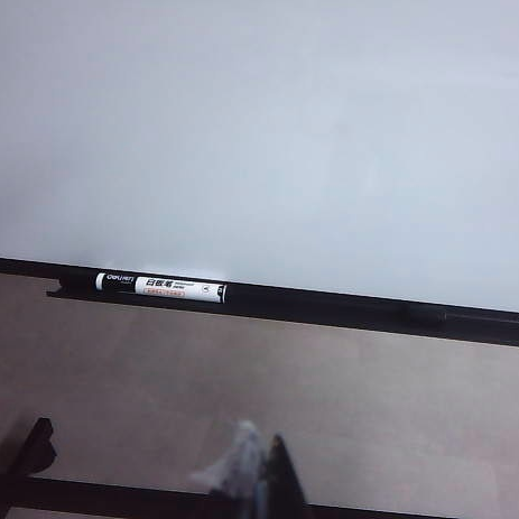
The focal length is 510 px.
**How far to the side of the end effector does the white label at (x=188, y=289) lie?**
0.099 meters left.

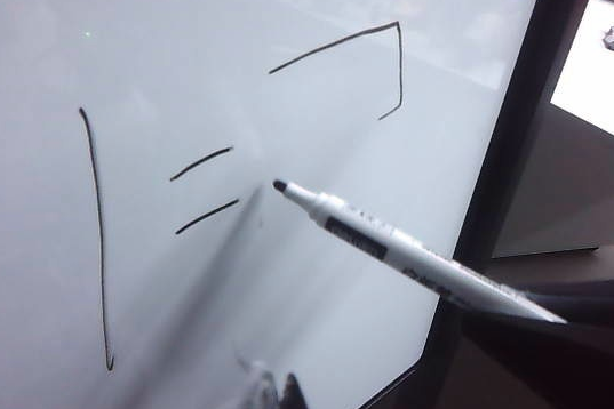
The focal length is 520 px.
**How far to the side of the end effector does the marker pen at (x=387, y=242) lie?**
0.033 meters right.

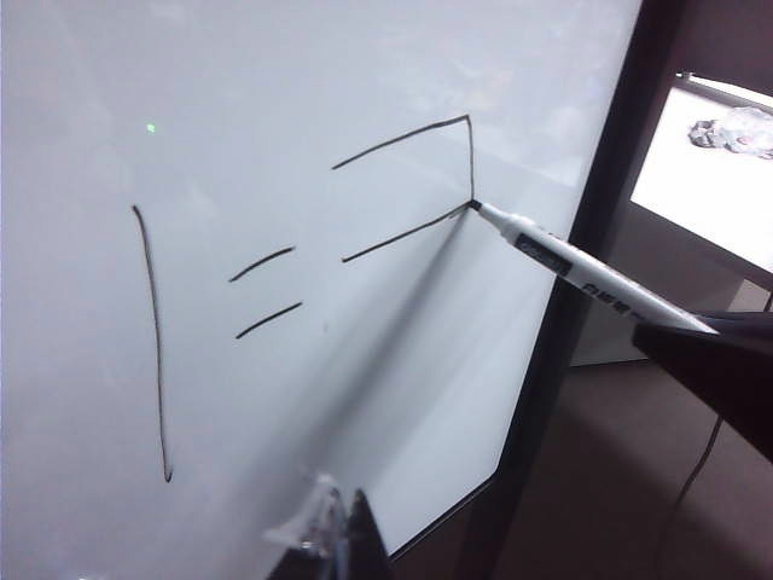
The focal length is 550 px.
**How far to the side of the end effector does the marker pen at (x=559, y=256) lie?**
0.083 meters right.

